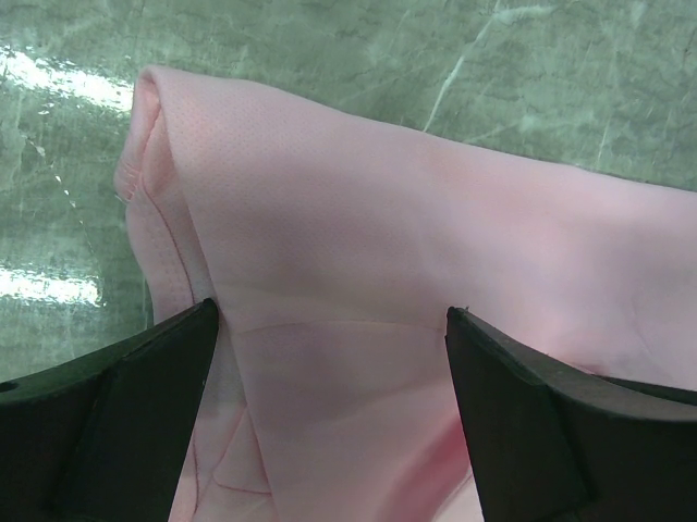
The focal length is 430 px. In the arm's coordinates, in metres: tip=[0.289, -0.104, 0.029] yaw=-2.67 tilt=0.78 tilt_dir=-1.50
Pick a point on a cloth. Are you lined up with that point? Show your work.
Cloth: pixel (334, 228)
Where the gripper would land, going straight down: (323, 308)
Offset right in the picture ~ 0.003 m
Offset up in the picture ~ 0.030 m
Picture right, in the arm's axes = (cos(yaw), sin(yaw)) = (cos(-2.67), sin(-2.67)) = (-0.891, -0.454)
Picture up, in the arm's axes = (-sin(yaw), cos(yaw)) = (0.454, -0.891)
Move = offset right * picture right + offset up * picture up = 0.003 * (-0.891, -0.454) + 0.030 * (0.454, -0.891) = (0.011, -0.028) m
Target = tip + move = (0.289, -0.104) + (0.011, -0.028) = (0.300, -0.132) m
Length of the move = sqrt(0.011**2 + (-0.028)**2) = 0.030 m
Lined up (within 0.02 m)? 0.030 >= 0.02, so no
